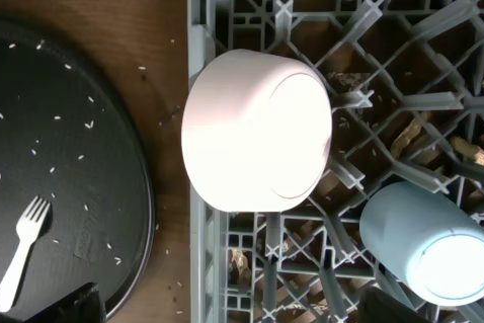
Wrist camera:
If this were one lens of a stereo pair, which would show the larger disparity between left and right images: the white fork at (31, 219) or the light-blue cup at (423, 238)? The light-blue cup
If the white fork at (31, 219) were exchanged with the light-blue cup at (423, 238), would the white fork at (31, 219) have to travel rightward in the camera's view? Yes
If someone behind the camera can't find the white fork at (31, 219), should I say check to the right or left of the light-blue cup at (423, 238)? Left
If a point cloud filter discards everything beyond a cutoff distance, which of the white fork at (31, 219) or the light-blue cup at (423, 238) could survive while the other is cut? The light-blue cup
